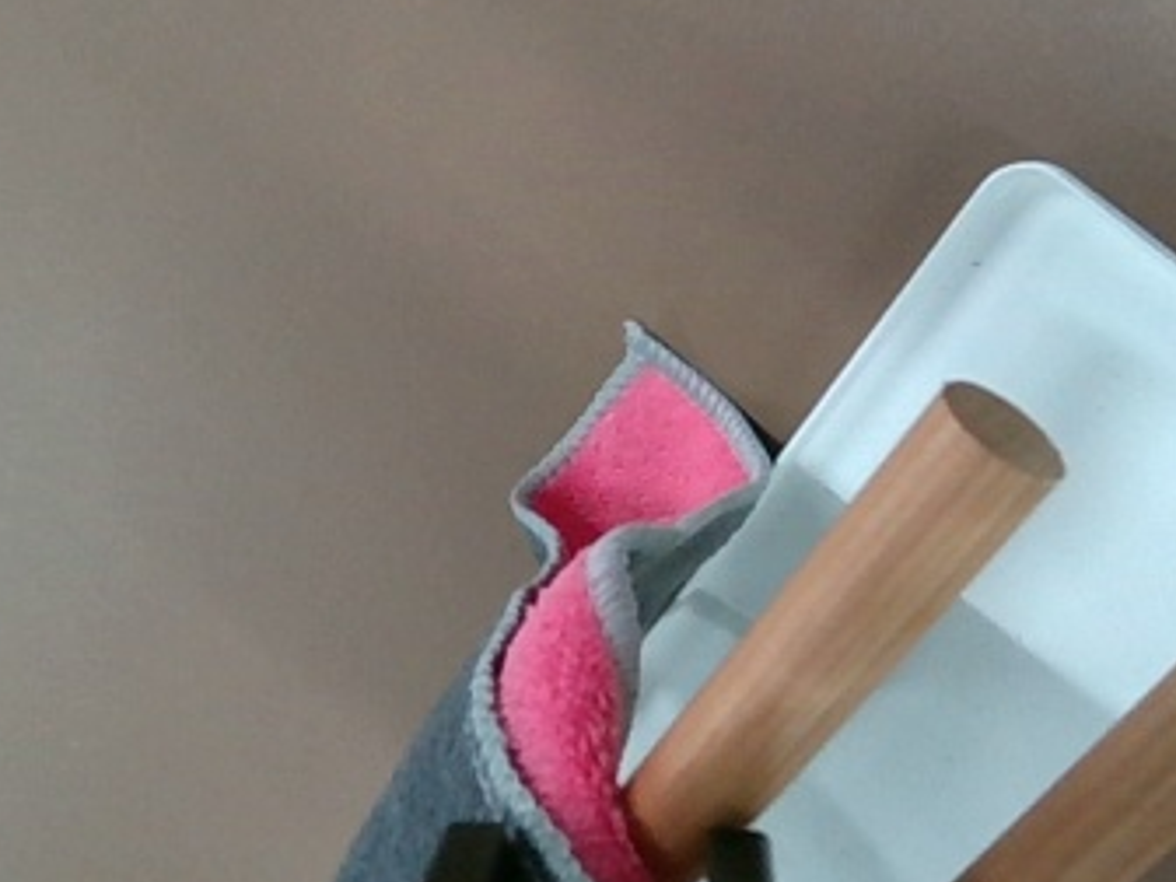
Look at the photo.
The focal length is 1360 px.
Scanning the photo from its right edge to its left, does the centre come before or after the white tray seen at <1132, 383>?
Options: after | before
after
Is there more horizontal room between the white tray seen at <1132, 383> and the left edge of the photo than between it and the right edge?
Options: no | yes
yes
